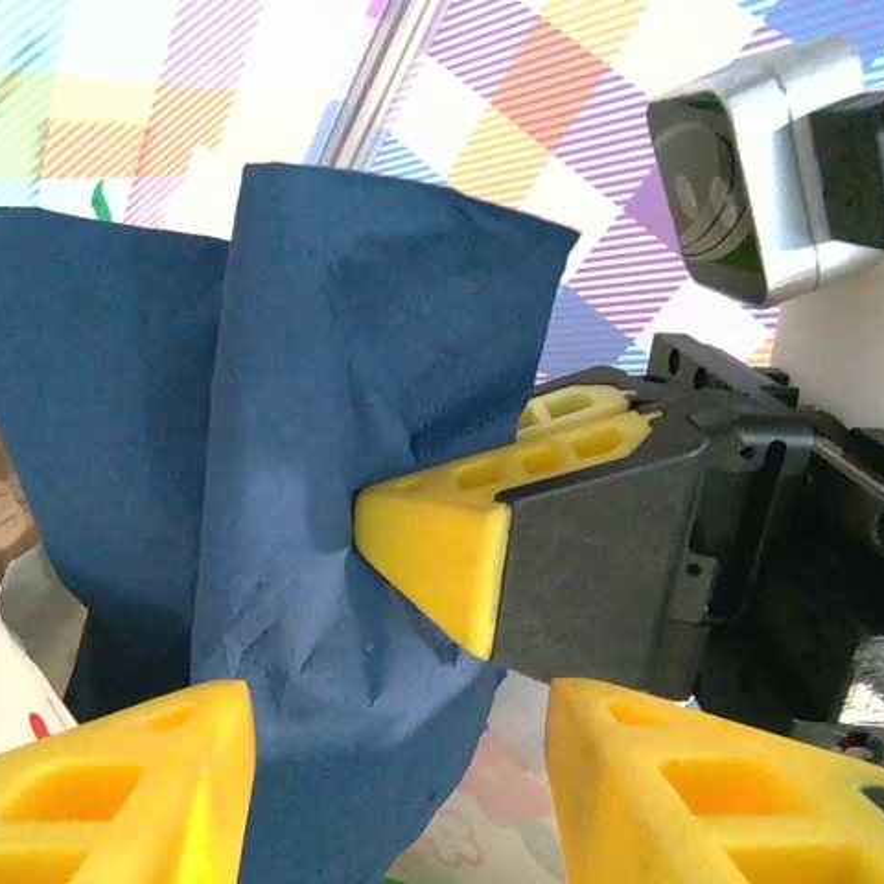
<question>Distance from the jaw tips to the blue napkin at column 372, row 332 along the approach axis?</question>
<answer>around 0.07 m</answer>
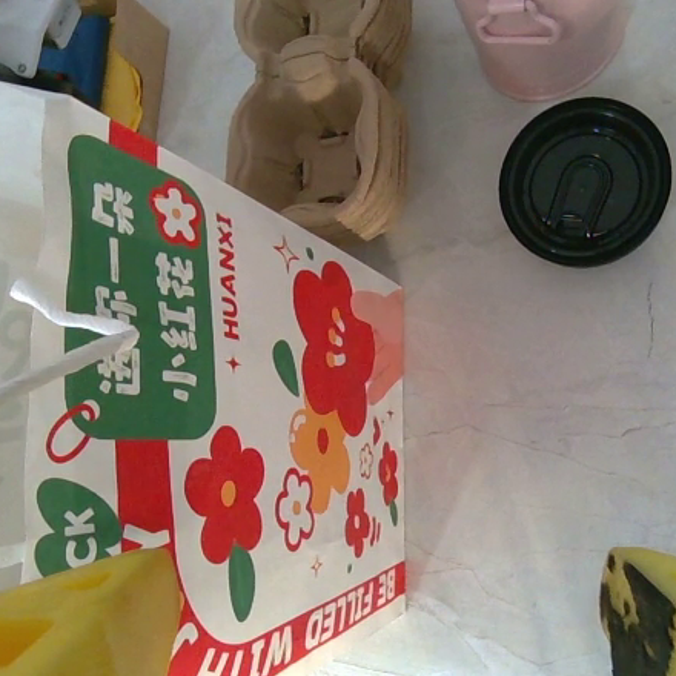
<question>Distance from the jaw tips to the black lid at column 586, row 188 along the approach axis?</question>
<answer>around 0.28 m</answer>
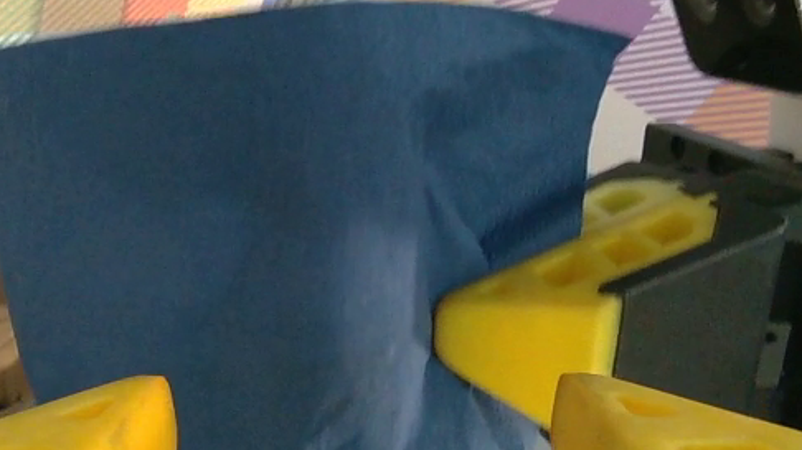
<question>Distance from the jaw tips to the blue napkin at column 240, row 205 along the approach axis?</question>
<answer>around 0.04 m</answer>
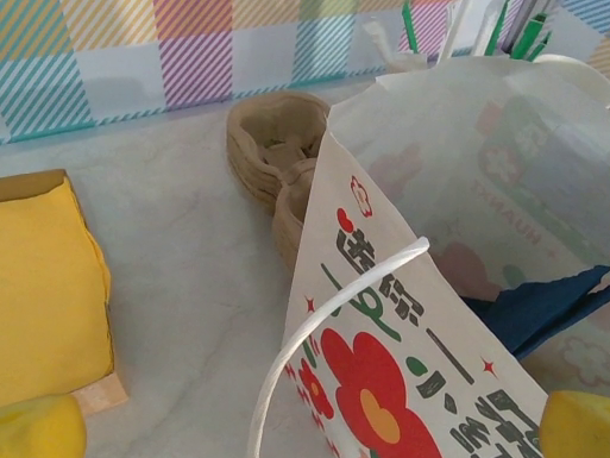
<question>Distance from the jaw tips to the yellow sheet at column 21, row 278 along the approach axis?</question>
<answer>around 0.26 m</answer>
